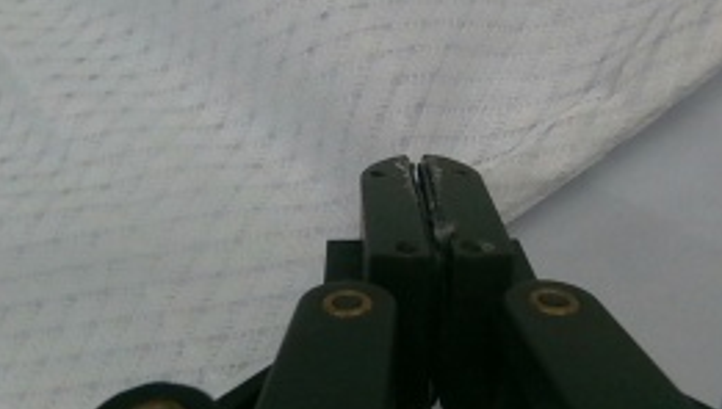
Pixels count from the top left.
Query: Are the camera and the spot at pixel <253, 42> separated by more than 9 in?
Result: No
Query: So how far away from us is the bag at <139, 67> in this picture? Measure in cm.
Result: It's about 15.0 cm away.
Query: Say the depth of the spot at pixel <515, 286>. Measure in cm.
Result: Around 7.3 cm.
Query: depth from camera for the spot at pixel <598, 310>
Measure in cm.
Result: Maybe 6.9 cm.
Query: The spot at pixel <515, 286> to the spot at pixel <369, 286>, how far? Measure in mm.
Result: Straight line: 18 mm.
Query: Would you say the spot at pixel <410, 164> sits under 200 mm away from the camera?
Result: Yes
